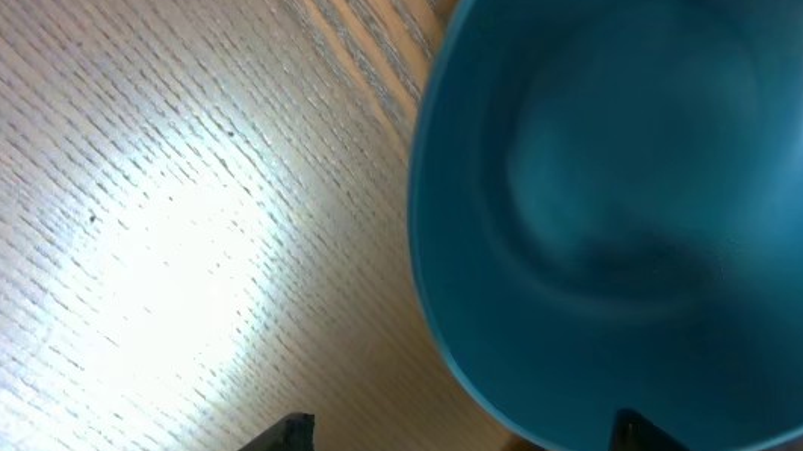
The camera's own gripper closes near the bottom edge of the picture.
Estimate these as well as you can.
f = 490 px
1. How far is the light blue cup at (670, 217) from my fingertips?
13.3 centimetres
